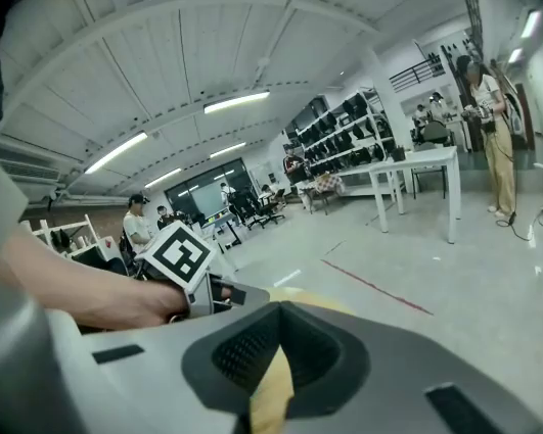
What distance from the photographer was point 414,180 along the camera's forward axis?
6.387 feet

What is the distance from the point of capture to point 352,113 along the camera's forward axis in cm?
213.7

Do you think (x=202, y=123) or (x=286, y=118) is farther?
(x=286, y=118)

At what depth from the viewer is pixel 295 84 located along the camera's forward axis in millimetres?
2904

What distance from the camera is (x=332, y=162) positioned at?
3.083 metres

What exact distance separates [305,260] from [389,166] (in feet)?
4.438

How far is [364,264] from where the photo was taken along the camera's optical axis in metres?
1.263

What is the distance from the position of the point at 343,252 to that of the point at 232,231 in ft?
8.712

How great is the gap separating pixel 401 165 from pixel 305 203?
2.550 meters

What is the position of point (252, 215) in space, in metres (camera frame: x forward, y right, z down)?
(4.378, -0.554, -0.032)

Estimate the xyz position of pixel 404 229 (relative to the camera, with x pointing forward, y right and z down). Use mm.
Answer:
(1410, 1511, 127)

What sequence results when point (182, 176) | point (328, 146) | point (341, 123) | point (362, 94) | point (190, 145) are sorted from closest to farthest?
point (362, 94) < point (341, 123) < point (328, 146) < point (190, 145) < point (182, 176)

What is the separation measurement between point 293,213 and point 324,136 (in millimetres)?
2058

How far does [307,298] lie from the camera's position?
33.1 cm

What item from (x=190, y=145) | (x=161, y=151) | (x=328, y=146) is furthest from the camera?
(x=190, y=145)

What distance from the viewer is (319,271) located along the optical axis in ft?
4.907

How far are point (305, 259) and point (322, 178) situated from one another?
5.602 feet

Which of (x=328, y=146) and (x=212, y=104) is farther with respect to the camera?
(x=328, y=146)

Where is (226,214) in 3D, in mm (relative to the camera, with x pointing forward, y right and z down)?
(3196, -949, -47)

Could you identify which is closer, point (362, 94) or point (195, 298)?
point (195, 298)

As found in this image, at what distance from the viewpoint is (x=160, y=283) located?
0.492ft

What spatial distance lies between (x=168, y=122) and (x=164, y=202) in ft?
10.550

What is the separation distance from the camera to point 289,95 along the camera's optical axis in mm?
3267
